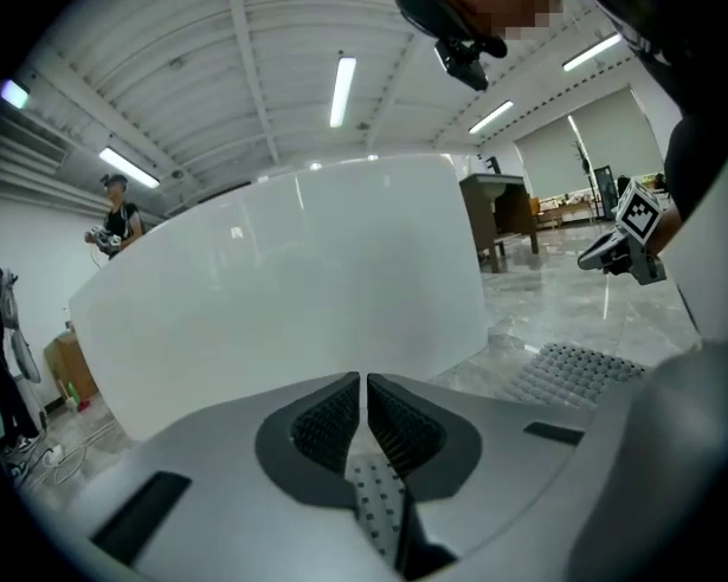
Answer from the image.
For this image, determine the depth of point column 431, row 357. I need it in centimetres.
43.0
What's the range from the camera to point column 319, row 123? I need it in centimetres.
227.8
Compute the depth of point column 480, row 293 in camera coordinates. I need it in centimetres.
44.1
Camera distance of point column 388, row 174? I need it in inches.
13.6
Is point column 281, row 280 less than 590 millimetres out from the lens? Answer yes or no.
Yes
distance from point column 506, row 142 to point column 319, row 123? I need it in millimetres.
4850
